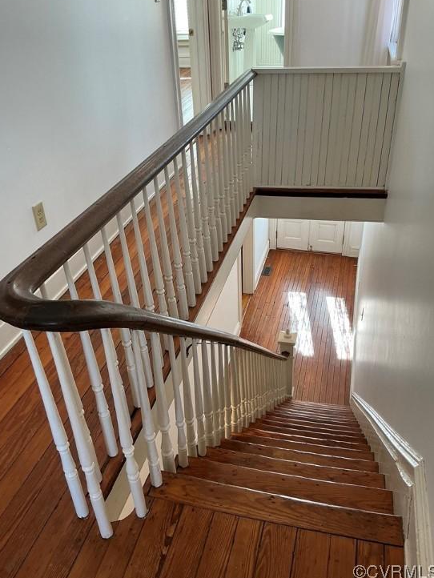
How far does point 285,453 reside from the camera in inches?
91.5

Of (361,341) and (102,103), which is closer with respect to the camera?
(102,103)

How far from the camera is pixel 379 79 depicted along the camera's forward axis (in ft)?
10.7

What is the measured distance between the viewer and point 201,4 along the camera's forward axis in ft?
14.7

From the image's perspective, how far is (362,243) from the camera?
606 centimetres

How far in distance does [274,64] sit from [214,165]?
194 inches

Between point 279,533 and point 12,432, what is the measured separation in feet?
3.46

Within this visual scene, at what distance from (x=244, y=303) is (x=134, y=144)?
398 cm

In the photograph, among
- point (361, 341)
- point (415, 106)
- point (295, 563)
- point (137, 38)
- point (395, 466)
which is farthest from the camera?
point (361, 341)

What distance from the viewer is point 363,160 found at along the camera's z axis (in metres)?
3.56

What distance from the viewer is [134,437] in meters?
1.67

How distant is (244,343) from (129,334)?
3.36 ft

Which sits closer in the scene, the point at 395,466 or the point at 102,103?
the point at 395,466

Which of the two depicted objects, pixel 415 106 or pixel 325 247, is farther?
pixel 325 247

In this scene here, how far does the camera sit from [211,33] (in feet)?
15.0

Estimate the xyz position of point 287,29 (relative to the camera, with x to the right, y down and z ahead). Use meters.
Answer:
(0.71, -2.61, 4.58)

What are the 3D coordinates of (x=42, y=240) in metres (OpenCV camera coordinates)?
(-0.91, -0.25, 2.38)

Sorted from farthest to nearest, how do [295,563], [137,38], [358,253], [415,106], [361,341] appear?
[358,253]
[361,341]
[137,38]
[415,106]
[295,563]

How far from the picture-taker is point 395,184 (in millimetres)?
3113

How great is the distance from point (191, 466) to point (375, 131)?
9.25 ft

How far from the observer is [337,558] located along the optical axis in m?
1.23

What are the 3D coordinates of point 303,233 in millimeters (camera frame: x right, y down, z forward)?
(1497, -961, 7905)

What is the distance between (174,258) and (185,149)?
0.50m
